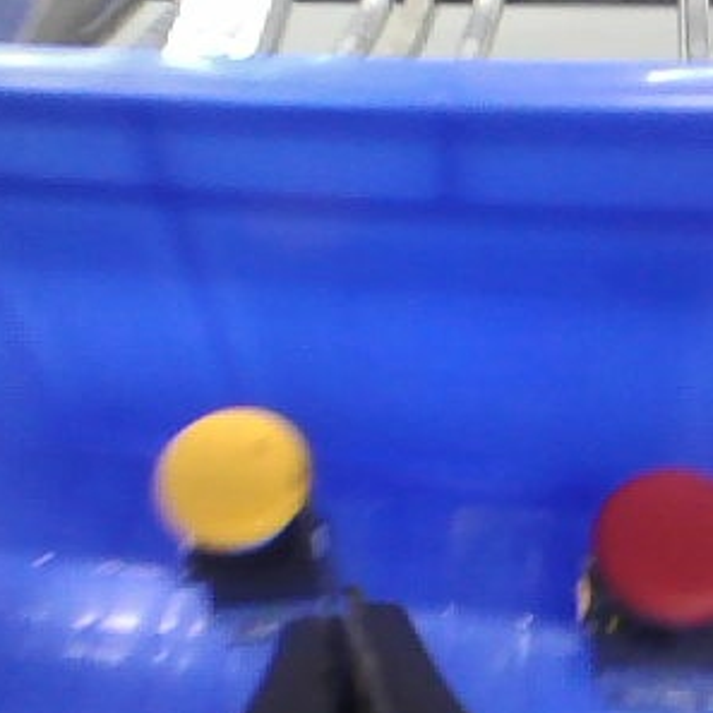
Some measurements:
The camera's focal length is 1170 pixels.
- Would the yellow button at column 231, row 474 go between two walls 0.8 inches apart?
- no
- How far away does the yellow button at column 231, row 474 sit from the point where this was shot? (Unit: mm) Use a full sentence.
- The camera sees the yellow button at column 231, row 474 at a depth of 284 millimetres.
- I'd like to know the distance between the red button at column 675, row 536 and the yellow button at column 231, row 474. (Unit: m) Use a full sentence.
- A string stretched from the red button at column 675, row 536 to the yellow button at column 231, row 474 would measure 0.104 metres.
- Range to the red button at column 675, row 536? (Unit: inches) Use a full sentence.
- The red button at column 675, row 536 has a depth from the camera of 10.3 inches.
